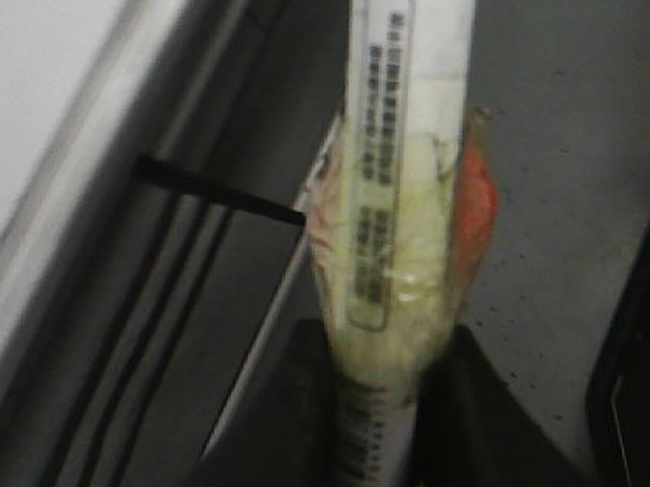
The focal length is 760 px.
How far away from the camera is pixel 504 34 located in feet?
3.419

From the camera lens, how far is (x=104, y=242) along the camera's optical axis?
37.1 centimetres

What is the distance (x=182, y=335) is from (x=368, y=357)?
0.408 metres

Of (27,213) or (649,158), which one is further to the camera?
(649,158)

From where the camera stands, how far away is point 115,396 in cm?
43.9

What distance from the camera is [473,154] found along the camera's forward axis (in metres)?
0.098

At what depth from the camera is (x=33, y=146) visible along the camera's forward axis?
257mm

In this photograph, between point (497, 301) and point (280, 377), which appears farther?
point (497, 301)

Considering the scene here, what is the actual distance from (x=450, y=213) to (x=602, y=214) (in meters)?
0.973

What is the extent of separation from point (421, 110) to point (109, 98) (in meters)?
0.204

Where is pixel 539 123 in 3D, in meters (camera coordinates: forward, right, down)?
(1.024, 0.294, -0.164)

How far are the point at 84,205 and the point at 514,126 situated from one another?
2.770 feet

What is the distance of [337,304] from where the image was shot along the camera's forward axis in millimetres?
96

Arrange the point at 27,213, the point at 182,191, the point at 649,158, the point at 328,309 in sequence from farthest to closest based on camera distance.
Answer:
1. the point at 649,158
2. the point at 182,191
3. the point at 27,213
4. the point at 328,309

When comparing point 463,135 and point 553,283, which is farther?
point 553,283

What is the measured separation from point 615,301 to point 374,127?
3.218 feet

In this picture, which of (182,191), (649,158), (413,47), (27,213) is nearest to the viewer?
(413,47)

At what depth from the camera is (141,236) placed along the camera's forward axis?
1.282 ft

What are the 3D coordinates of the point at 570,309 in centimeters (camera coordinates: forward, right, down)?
(100.1, 32.2, 8.7)

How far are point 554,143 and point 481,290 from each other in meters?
0.224

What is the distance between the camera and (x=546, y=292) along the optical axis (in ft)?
3.313

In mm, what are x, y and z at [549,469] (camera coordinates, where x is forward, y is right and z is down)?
(81, 23, 23)

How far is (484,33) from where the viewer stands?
104.9cm
